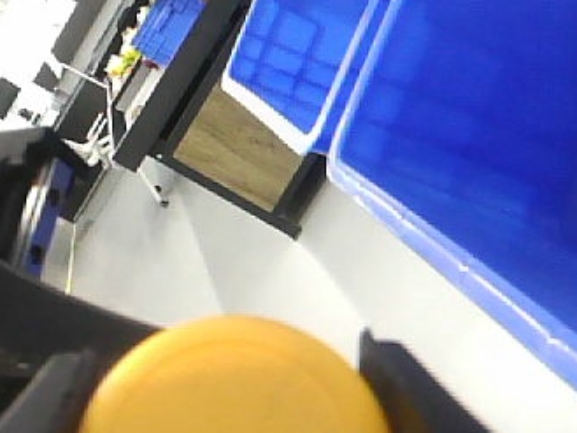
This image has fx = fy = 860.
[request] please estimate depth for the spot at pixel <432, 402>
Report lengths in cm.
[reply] Roughly 9.7 cm.
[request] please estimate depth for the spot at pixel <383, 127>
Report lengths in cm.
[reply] Roughly 55.0 cm.
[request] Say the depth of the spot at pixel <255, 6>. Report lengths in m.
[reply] Roughly 1.025 m.
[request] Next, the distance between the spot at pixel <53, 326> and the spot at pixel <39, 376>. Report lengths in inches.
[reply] Roughly 2.0 in.
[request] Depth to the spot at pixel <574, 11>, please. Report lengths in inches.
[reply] Roughly 22.0 in.
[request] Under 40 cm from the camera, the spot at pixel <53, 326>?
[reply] Yes.
